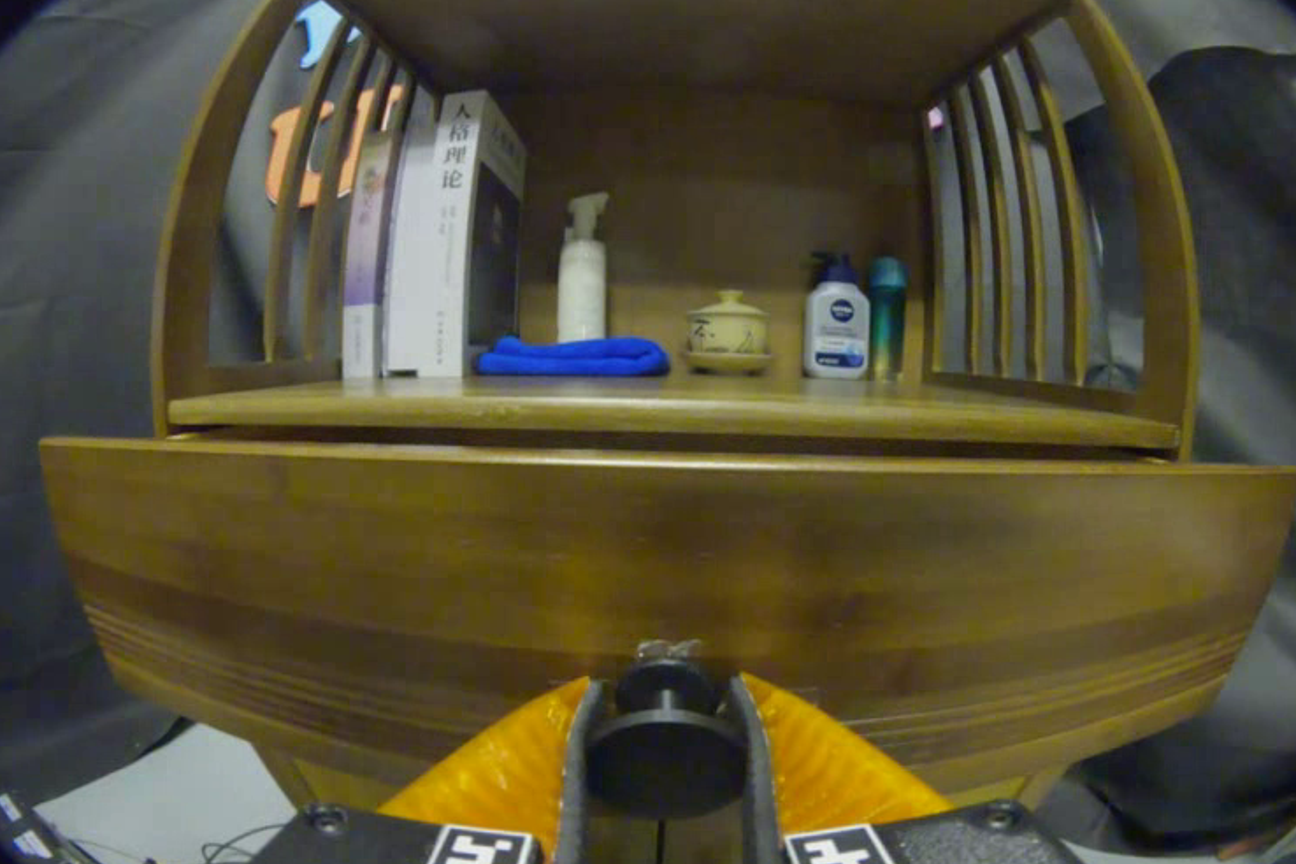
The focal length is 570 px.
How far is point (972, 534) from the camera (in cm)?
13.3
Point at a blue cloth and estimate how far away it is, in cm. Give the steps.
Location: (615, 357)
Endpoints: (480, 355), (666, 355)
Size in the image = 666 - 480 = 186 px
True size ≈ 13.8 cm
Depth = focal length × true size / size in the image = 570 × 13.8 / 186 = 42.3 cm
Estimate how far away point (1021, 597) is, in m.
0.14
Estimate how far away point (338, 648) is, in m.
0.14
